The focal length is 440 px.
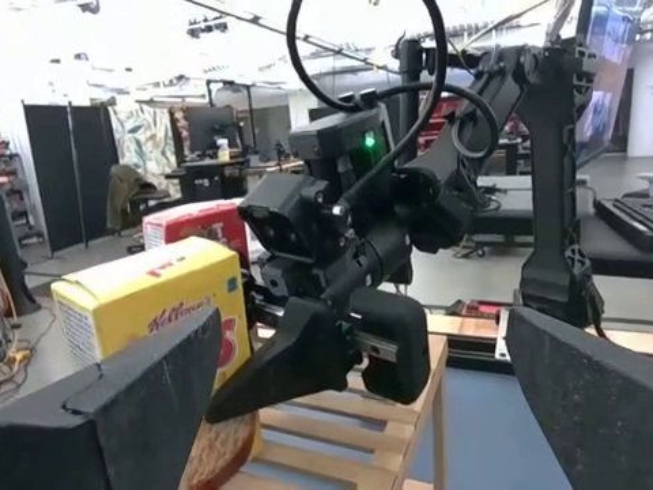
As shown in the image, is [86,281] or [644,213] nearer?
[86,281]

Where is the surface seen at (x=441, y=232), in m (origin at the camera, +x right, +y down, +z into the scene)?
(0.089, -0.010, 0.344)

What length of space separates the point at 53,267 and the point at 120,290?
4.832 m

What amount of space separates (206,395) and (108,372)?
3.0 centimetres

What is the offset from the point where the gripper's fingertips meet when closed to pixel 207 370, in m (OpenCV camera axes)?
(-0.036, 0.008, -0.013)

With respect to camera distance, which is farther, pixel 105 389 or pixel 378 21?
pixel 378 21

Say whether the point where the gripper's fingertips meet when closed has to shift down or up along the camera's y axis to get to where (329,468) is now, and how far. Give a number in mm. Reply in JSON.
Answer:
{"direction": "down", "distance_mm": 100}

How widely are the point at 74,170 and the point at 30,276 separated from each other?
1.388m

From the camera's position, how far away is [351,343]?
24.3cm

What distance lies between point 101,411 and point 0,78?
19.893 ft

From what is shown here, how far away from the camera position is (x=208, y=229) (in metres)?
0.354

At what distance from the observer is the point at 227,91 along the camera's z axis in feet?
18.369

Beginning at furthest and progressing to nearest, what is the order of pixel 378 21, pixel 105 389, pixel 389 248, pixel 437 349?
pixel 378 21
pixel 437 349
pixel 389 248
pixel 105 389

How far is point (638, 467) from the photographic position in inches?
2.66

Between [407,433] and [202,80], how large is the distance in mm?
5899

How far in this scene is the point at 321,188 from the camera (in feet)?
0.831

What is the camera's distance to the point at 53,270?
13.675ft

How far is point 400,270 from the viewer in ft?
1.181

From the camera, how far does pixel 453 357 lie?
0.635 m

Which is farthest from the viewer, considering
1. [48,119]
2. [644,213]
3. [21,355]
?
[48,119]

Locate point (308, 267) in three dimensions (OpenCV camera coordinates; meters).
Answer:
(-0.011, 0.014, 0.269)

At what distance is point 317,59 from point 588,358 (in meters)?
5.811

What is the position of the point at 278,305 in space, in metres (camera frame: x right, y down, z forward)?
(-0.031, 0.039, 0.282)

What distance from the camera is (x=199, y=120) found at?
4126 mm

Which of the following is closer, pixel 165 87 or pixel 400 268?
pixel 400 268

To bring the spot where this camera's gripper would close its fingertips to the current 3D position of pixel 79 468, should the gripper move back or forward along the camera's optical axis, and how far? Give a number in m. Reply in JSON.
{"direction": "back", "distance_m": 0.054}

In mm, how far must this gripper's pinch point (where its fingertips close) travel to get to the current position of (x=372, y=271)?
189
